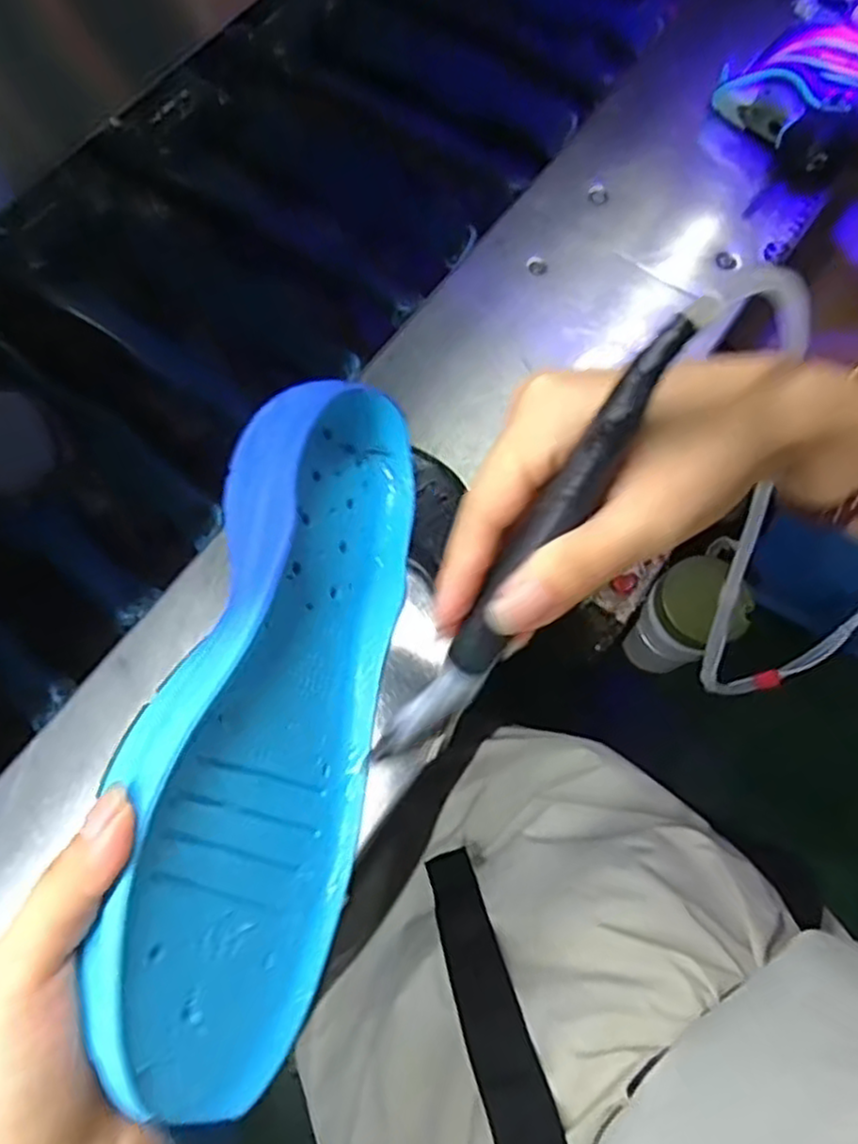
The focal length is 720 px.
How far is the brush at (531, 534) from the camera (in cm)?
22.0
